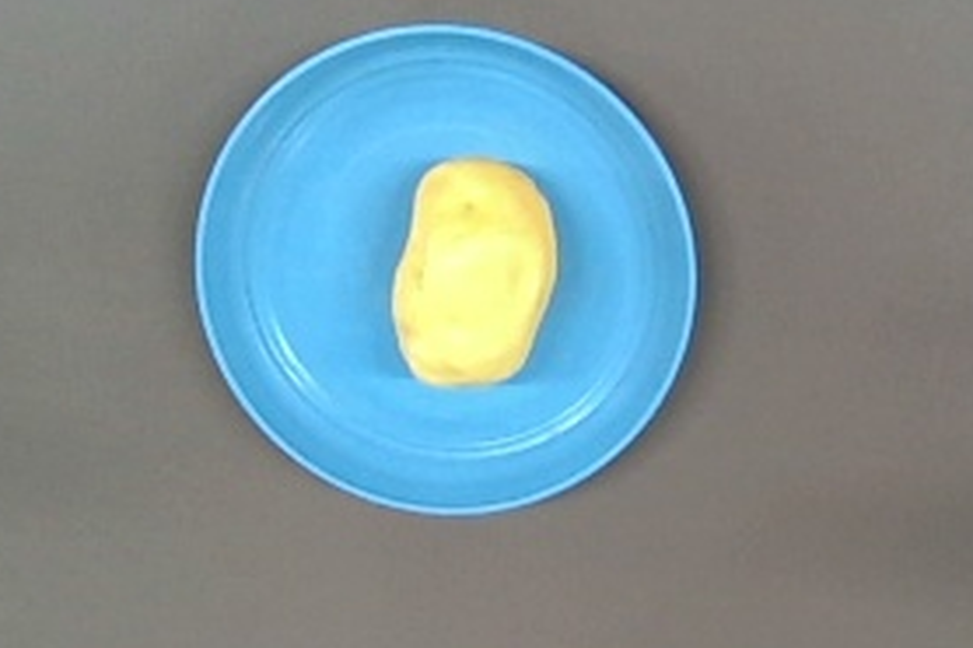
**Question:** Suppose the potato and the blue plate seen at (306, 218) traded containers that were each made to measure. Which would end up not fitting, the potato or the blue plate seen at (306, 218)?
a. the blue plate b. the potato
**Answer:** a

**Question:** If told to leave out the wider object, which of the potato or the blue plate seen at (306, 218) would you keep?
a. the potato b. the blue plate
**Answer:** a

